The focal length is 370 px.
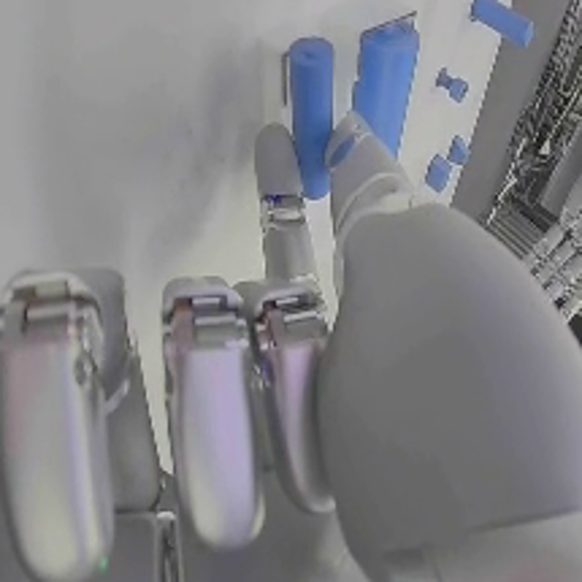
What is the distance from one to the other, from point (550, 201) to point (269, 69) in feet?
2.588

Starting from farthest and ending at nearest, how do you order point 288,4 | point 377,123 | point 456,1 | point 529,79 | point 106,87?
point 529,79 → point 456,1 → point 377,123 → point 288,4 → point 106,87

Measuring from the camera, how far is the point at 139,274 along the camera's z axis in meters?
0.141

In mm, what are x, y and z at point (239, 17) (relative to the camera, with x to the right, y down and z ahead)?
(-20, -72, 109)

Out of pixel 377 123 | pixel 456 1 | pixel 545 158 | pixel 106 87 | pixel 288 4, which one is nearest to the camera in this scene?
pixel 106 87

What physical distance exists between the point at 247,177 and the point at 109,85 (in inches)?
2.76

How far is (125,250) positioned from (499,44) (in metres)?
0.345

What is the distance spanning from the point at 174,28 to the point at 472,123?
0.329m

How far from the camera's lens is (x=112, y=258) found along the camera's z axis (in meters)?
0.127

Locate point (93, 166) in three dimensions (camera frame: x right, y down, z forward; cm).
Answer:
(-6.3, -2.9, 10.5)

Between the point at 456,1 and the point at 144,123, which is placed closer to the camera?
the point at 144,123

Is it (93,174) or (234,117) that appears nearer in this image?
(93,174)

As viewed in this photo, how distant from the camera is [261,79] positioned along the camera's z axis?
13.0 cm

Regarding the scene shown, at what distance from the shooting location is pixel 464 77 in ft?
0.804

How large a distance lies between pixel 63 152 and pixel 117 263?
0.042 metres

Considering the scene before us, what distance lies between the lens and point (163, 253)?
14.4 cm

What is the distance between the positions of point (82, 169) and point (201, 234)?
0.193ft

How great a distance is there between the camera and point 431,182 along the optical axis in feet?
0.952

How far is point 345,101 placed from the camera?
0.545ft

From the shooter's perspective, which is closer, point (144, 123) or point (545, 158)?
point (144, 123)

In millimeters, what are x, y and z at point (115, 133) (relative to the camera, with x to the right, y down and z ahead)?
(-56, -37, 104)

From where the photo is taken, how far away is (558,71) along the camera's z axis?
0.521 metres

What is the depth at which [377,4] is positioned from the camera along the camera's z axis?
0.472 ft
